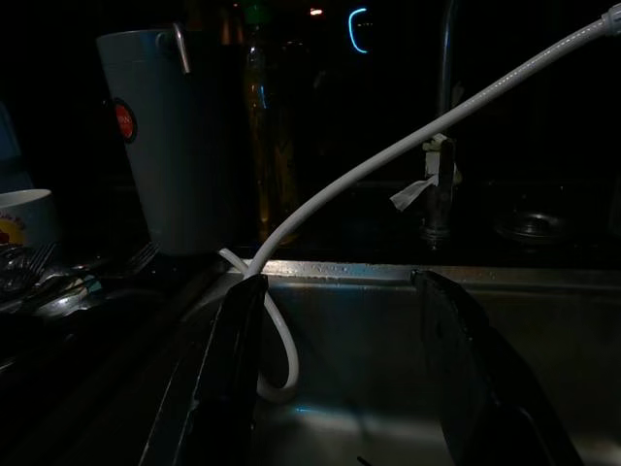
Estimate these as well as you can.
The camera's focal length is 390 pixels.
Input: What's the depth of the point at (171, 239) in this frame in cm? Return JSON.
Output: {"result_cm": 45.2}
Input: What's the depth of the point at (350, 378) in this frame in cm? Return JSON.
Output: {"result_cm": 47.2}
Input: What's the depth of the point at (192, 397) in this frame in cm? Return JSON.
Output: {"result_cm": 6.4}
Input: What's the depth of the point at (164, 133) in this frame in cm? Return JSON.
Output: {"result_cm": 40.8}
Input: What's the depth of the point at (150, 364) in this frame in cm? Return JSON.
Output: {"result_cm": 34.1}
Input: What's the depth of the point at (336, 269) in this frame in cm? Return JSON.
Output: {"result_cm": 44.6}
